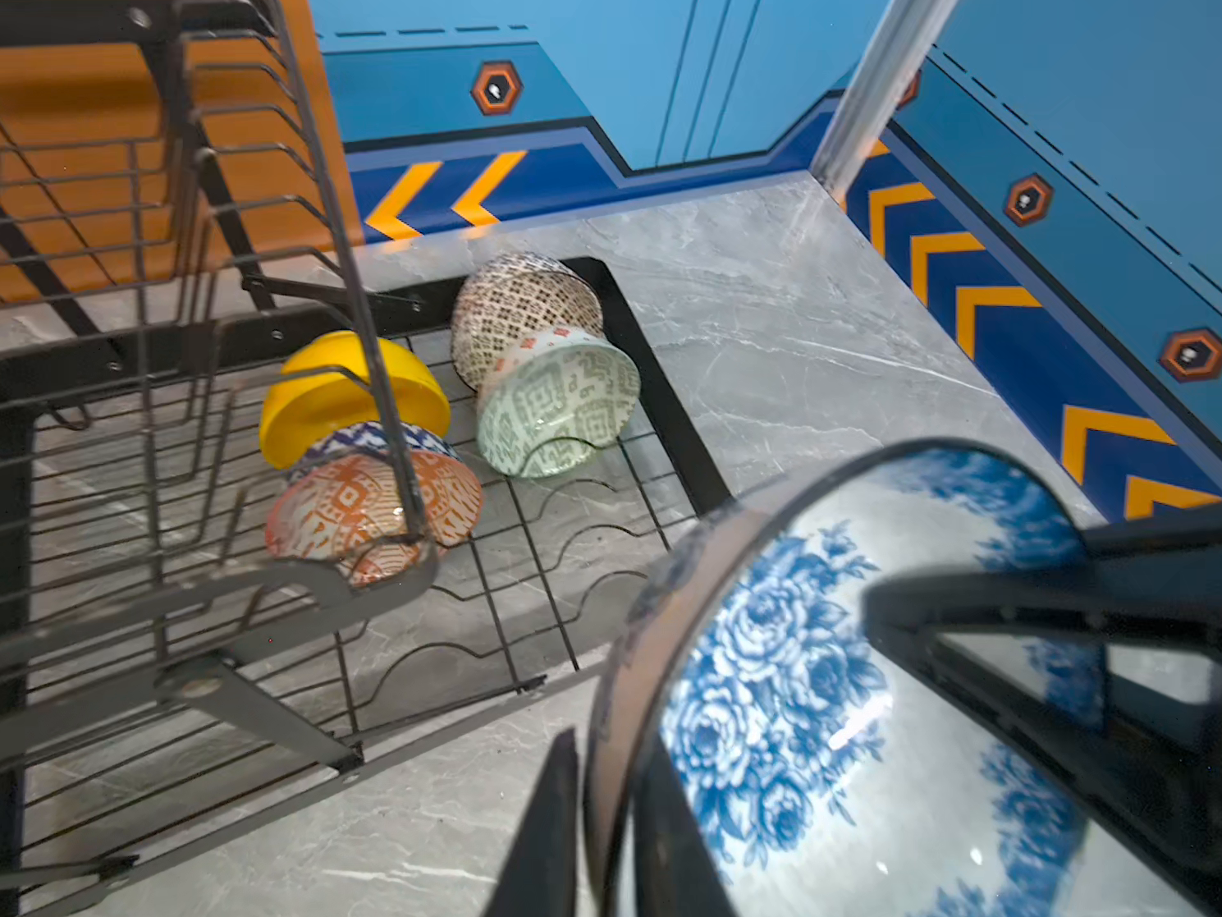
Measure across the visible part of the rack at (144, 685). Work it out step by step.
Real size ≈ 35.8 cm
Opposite edges: (283, 23), (283, 814)
Apparent size = 814 - 23 = 791 px
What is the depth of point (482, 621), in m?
0.364
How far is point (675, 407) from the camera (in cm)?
40.4
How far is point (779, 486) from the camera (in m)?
0.092
